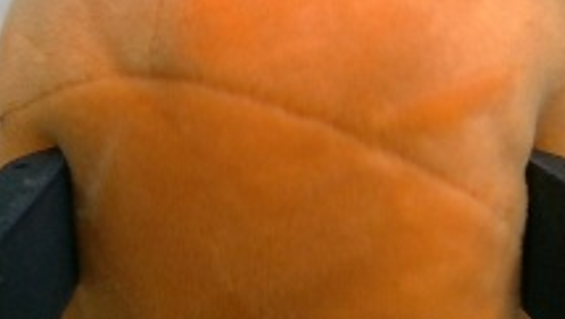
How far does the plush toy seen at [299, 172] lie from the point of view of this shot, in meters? The plush toy seen at [299, 172] sits about 0.076 meters away.
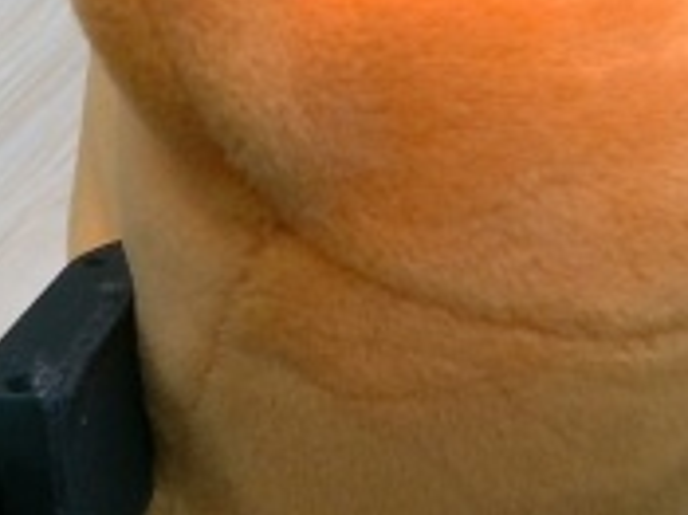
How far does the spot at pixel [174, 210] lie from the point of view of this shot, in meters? The spot at pixel [174, 210] sits about 0.070 meters away.
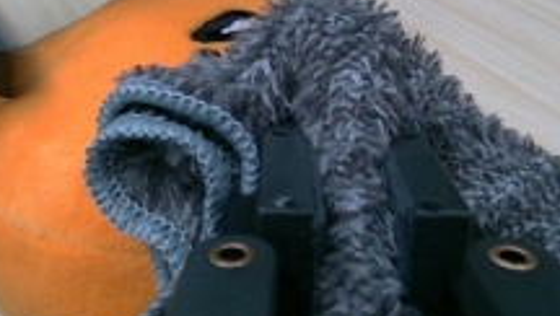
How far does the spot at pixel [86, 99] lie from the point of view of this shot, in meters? The spot at pixel [86, 99] sits about 0.117 meters away.
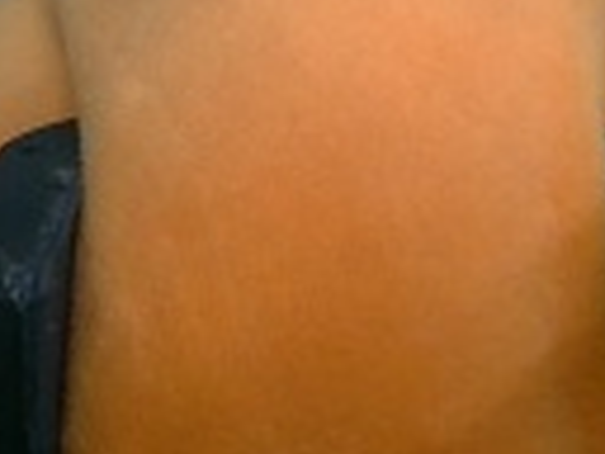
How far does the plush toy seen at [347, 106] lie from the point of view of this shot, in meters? The plush toy seen at [347, 106] sits about 0.083 meters away.
